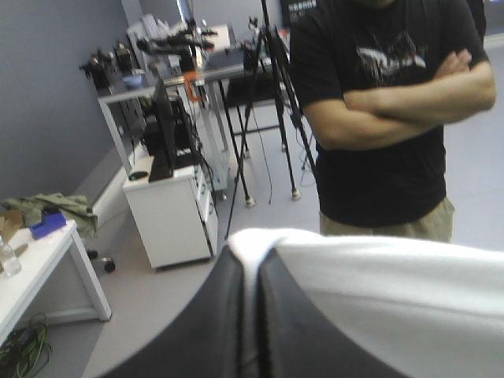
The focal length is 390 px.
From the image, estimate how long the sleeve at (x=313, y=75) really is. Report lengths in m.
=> 0.18 meters
